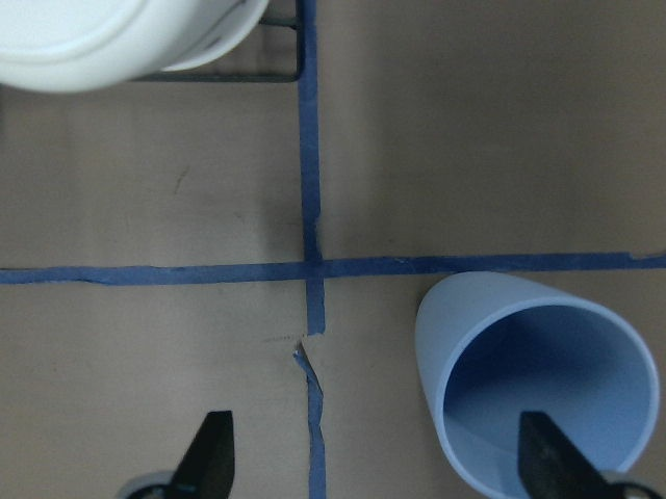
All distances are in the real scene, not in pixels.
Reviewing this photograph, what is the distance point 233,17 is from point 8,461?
25.0 centimetres

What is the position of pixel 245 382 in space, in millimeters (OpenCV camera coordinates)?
(-48, 69, 249)

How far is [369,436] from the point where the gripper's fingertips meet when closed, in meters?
0.107

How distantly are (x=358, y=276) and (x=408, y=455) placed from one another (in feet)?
0.345

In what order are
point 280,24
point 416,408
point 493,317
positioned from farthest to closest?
1. point 416,408
2. point 280,24
3. point 493,317

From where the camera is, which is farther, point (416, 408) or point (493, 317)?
point (416, 408)

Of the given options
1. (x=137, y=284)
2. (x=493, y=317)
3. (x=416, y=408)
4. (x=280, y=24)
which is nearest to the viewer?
(x=493, y=317)

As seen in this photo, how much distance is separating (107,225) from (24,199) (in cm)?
4.0

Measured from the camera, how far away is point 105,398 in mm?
247

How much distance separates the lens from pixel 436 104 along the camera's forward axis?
0.228m

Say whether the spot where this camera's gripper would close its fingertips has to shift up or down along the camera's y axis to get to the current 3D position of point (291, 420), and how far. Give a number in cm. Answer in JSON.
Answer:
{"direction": "down", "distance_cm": 3.2}

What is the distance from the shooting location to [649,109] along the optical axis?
233 mm

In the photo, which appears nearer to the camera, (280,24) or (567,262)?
(280,24)

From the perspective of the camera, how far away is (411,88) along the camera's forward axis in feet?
0.741

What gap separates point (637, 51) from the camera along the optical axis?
22.8cm

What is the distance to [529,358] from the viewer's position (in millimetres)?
224

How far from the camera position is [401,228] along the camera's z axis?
0.238 m

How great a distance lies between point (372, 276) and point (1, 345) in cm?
18.8

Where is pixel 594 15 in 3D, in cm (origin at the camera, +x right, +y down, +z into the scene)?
(12.0, -10.9, 22.4)

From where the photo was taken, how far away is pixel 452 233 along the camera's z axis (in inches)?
9.45

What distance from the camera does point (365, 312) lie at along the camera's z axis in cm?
24.5

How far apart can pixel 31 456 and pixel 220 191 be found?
17.3 centimetres

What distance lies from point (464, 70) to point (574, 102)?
5.6 centimetres

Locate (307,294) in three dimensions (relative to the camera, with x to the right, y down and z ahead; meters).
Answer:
(-0.015, 0.023, 0.242)

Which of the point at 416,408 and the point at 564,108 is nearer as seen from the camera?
the point at 564,108

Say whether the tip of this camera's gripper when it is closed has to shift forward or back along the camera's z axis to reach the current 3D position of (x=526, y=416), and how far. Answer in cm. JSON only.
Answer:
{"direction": "back", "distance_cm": 1.9}

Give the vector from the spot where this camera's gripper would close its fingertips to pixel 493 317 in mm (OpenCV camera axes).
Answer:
(42, -35, 4)
